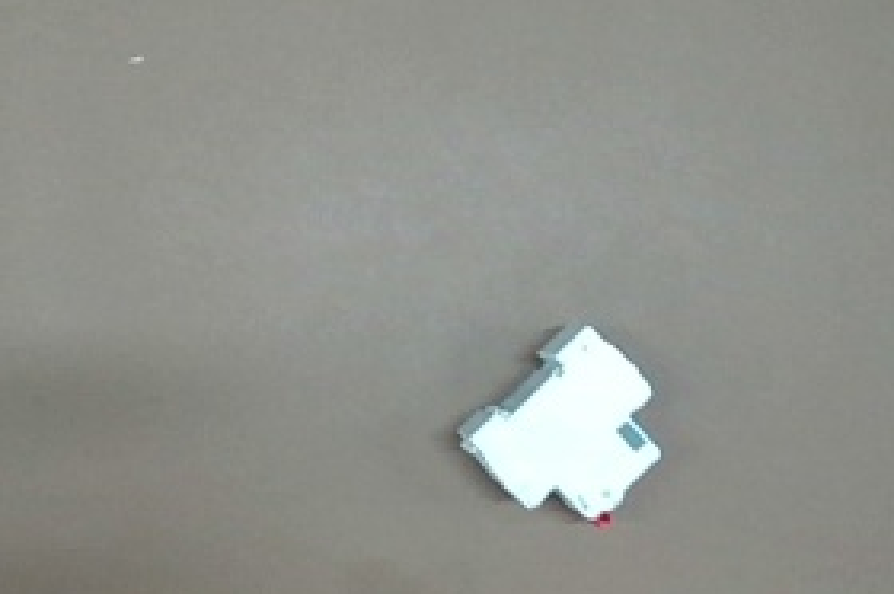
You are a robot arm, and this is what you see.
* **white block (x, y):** (563, 423)
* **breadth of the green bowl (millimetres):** Not found.
